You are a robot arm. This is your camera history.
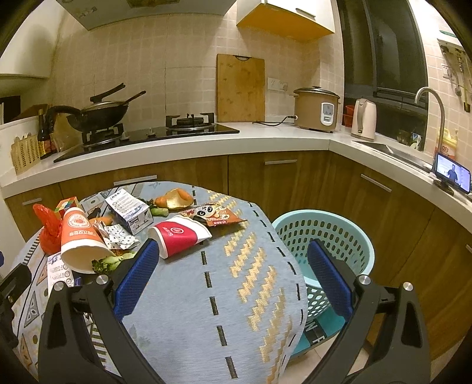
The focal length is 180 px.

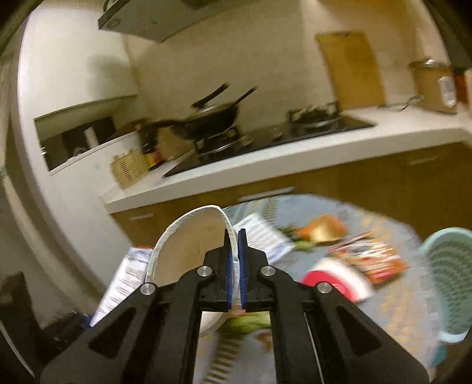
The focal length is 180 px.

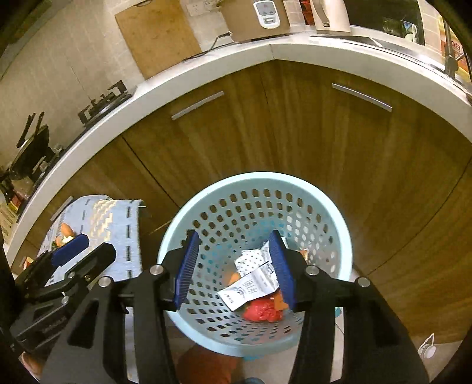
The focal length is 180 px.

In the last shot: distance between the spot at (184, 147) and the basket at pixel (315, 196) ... 35.9 cm
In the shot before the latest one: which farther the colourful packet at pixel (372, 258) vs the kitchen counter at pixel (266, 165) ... The kitchen counter
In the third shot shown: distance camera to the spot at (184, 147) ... 46.7 cm
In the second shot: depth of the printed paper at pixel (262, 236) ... 29.4 cm
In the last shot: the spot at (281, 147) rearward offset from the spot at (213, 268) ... 25.7 cm
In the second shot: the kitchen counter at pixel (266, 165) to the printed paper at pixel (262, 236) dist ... 19.2 cm
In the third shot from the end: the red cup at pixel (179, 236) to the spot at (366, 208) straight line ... 65.3 cm
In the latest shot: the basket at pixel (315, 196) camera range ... 23.9 cm
